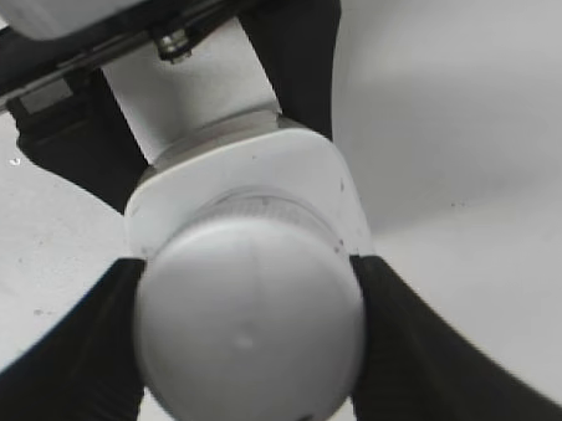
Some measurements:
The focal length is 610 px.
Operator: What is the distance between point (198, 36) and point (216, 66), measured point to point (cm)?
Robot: 8 cm
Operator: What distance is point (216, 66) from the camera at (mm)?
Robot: 240 mm
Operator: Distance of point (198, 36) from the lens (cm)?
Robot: 16 cm
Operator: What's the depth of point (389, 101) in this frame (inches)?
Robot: 10 in
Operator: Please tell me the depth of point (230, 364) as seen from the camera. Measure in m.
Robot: 0.10 m
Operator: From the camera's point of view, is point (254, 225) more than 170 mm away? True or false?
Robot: false
